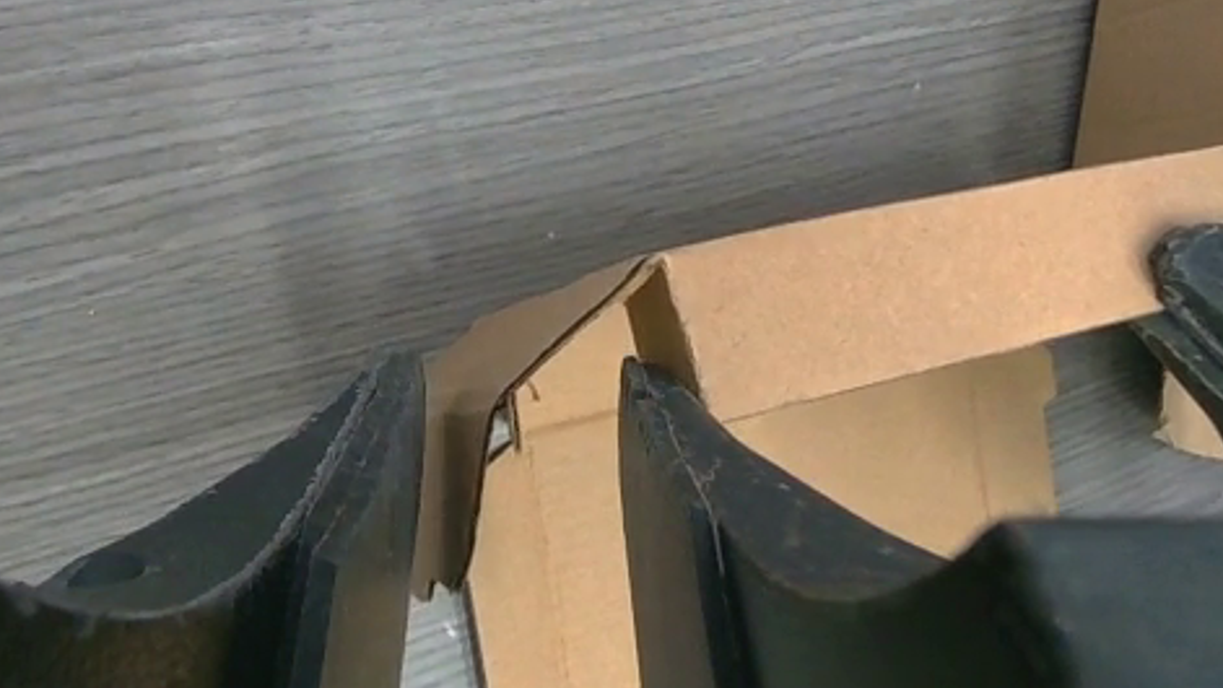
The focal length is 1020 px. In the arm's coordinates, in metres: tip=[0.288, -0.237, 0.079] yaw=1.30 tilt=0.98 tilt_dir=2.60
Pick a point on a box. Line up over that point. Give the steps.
Box: pixel (860, 344)
Going straight down, the gripper lands at: (409, 364)
Error right in the image ~ 0.044 m
Error up in the image ~ 0.006 m
Image right, in the arm's axes = (cos(yaw), sin(yaw)) = (cos(1.30), sin(1.30)) = (0.267, 0.964)
Image up, in the arm's axes = (-sin(yaw), cos(yaw)) = (-0.964, 0.267)
Move = error right * image right + error up * image up = 0.044 * (0.267, 0.964) + 0.006 * (-0.964, 0.267) = (0.006, 0.044) m
Goal = tip + move = (0.288, -0.237) + (0.006, 0.044) = (0.294, -0.193) m
Distance to move = sqrt(0.006**2 + 0.044**2) = 0.044 m
Already lined up (within 0.02 m)? 0.044 >= 0.02, so no
